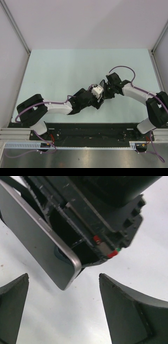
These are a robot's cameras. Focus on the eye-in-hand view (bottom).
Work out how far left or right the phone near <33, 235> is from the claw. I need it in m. 0.031 metres to the left.
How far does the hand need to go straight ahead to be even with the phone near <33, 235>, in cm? About 2.9 centimetres.
